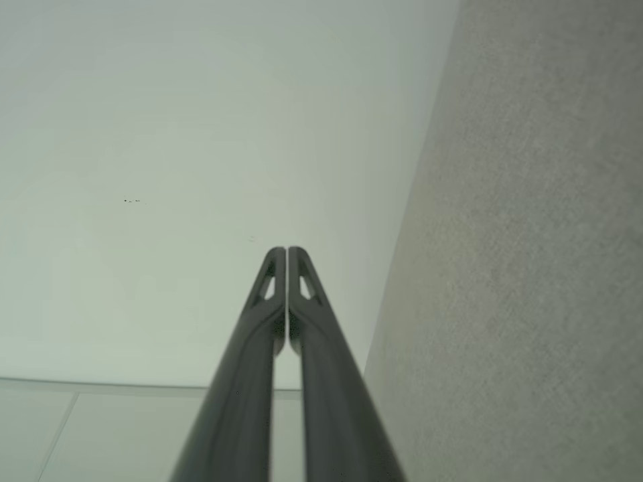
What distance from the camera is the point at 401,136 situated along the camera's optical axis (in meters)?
0.49

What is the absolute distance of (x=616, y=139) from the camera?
14.1 cm

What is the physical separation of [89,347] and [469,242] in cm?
73.0

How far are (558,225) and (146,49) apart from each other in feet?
1.54

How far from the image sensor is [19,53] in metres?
0.37

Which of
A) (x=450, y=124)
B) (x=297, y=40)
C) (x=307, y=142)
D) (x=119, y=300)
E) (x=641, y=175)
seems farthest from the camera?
(x=119, y=300)

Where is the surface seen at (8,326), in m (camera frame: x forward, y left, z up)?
(0.569, 0.623, -0.172)

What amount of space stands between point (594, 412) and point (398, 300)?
0.825ft

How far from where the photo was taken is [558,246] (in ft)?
0.56

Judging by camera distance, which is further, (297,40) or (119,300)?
(119,300)

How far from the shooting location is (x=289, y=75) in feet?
1.39

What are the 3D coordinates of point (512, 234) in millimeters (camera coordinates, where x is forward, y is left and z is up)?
(202, -110, 4)

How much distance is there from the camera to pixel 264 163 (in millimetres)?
476

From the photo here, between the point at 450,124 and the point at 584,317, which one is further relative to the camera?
the point at 450,124

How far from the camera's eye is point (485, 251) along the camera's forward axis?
0.743ft

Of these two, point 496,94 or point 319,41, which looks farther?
point 319,41

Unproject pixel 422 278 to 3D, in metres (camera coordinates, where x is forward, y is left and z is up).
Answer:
(0.326, -0.096, -0.036)

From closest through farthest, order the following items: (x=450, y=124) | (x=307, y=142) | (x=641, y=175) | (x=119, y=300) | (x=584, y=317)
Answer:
(x=641, y=175) < (x=584, y=317) < (x=450, y=124) < (x=307, y=142) < (x=119, y=300)

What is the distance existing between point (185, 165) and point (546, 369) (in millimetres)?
457

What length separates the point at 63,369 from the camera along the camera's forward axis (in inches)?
25.33

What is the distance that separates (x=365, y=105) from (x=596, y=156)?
1.132 ft

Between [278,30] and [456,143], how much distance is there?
280 mm

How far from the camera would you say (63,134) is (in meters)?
0.41
